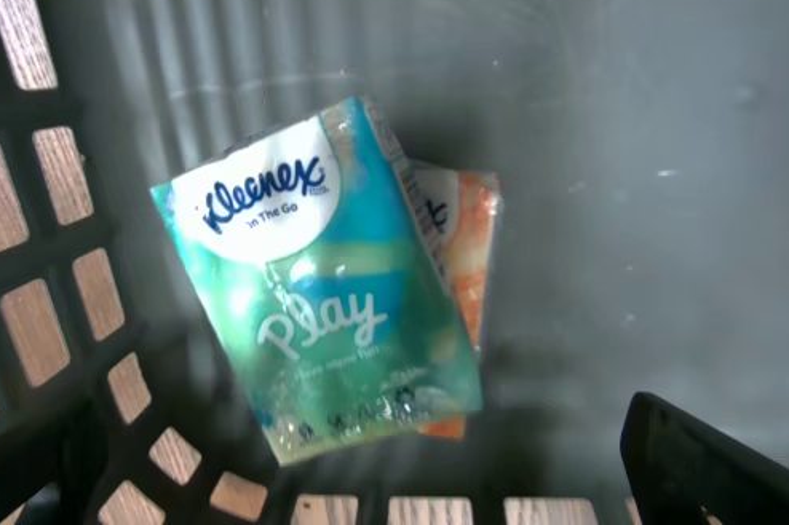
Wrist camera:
Q1. For the fingers to point straight at the packet near 302,228, how much horizontal and vertical travel is needed, in meters?
A1. Adjust 0.012 m left and 0.026 m up.

